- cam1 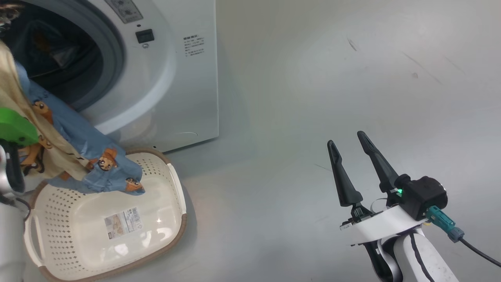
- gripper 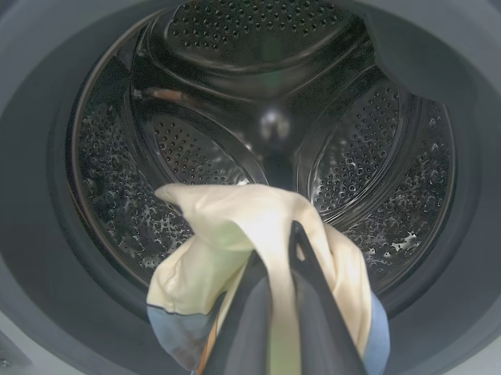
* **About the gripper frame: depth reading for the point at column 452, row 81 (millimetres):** 82
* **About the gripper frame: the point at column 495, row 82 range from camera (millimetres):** 79
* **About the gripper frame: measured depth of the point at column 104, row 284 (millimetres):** 241
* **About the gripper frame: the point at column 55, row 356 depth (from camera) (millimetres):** 186
